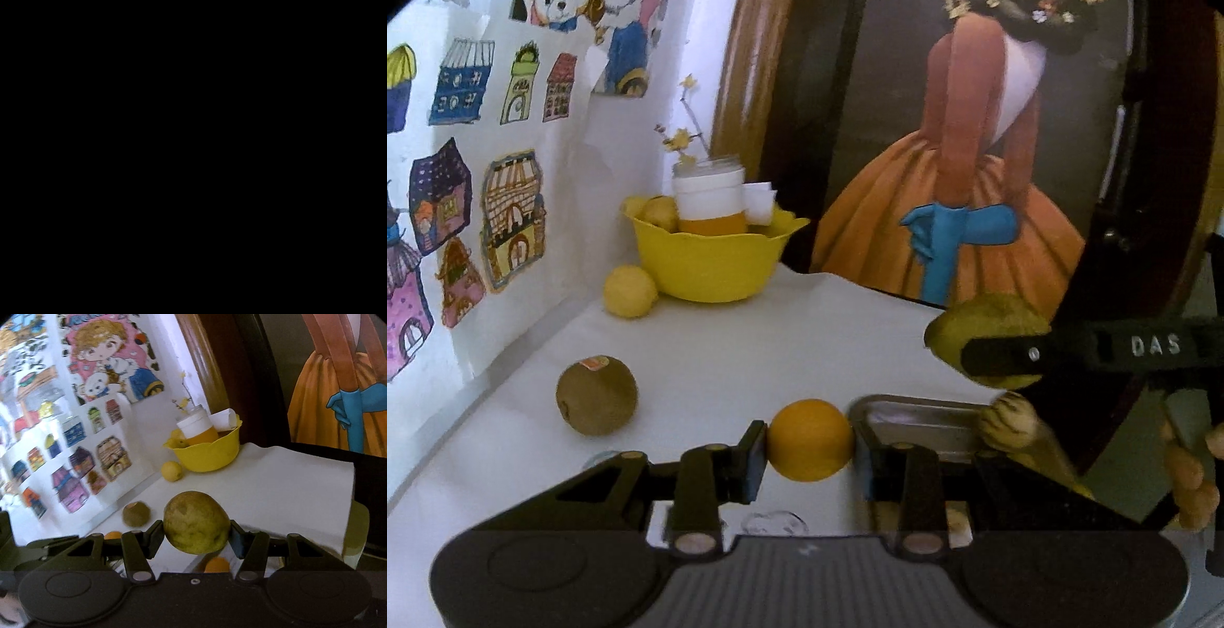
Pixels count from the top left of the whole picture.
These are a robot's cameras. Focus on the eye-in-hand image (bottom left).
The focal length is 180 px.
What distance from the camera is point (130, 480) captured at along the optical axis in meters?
0.468

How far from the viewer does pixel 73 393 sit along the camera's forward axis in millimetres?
320

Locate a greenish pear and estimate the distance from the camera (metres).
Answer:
[196,521], 0.116 metres

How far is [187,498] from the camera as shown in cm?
12.8

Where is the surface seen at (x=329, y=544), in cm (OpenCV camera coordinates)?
(19.6, 9.3, 19.9)

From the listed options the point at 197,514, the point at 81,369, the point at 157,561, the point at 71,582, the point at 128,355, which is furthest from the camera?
the point at 128,355

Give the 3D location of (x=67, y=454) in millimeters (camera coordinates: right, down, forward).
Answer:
(-295, -61, 340)

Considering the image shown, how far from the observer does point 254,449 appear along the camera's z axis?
492mm

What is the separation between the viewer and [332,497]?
259mm

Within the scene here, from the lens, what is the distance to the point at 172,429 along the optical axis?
53.7 cm

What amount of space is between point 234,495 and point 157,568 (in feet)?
0.681

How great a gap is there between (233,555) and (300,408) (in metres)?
0.555

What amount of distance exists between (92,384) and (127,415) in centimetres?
13.0

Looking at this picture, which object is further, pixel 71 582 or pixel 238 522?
pixel 238 522

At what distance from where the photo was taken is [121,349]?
368mm

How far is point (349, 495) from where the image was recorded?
24.5 cm

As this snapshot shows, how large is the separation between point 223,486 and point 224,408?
241 millimetres

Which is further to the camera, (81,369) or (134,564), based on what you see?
(81,369)
